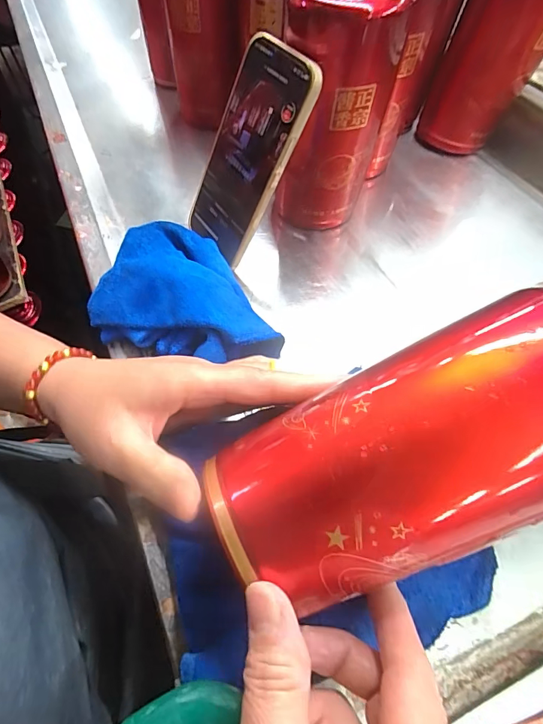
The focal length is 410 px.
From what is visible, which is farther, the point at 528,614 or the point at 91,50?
the point at 91,50

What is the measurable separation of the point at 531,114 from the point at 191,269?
14.86 inches

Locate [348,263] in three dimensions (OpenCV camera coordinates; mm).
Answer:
(61, -87, 366)

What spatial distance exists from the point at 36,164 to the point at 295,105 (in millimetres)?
985

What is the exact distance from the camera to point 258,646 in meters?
0.146

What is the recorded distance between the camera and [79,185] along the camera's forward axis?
404 mm

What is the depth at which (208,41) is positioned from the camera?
41.4 cm

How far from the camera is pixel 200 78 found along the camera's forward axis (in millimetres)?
443

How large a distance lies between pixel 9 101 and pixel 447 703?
1.351 m

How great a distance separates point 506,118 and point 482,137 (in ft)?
0.135

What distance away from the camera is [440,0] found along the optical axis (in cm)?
32.4

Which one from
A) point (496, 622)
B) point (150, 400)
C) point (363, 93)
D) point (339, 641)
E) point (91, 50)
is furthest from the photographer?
point (91, 50)

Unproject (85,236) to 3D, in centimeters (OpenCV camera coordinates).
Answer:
(-18.1, -12.2, 36.9)

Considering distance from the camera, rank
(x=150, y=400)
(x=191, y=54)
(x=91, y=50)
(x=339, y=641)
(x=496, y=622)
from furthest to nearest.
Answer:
(x=91, y=50) → (x=191, y=54) → (x=496, y=622) → (x=150, y=400) → (x=339, y=641)

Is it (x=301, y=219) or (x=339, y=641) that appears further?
(x=301, y=219)

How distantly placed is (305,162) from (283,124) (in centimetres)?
5.5

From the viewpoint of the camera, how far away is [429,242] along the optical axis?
39.0cm

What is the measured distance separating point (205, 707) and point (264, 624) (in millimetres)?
30

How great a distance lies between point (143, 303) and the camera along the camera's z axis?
292mm

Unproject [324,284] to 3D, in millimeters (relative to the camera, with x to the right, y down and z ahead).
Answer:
(39, -68, 357)

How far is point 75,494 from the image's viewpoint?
31.0 centimetres

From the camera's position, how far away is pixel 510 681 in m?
0.221

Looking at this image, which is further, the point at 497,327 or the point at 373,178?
the point at 373,178
